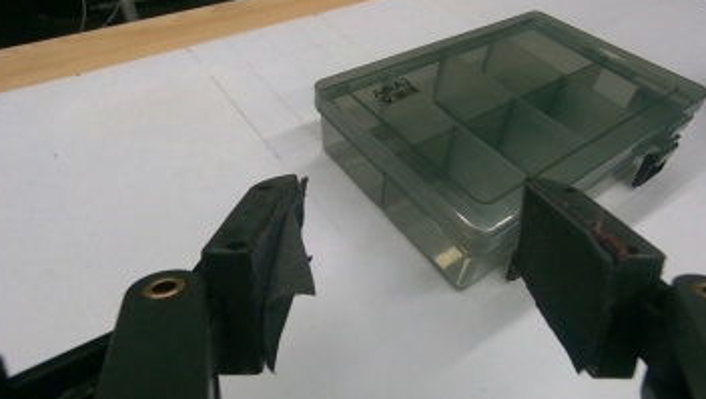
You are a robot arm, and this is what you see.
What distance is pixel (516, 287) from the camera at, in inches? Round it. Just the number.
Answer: 8
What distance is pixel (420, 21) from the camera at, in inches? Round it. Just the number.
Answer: 16
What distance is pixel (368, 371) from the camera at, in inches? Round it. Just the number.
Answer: 7
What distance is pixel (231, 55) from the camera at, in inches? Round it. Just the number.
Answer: 13
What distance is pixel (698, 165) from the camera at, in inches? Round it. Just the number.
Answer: 11
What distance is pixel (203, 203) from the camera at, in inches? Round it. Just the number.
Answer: 9
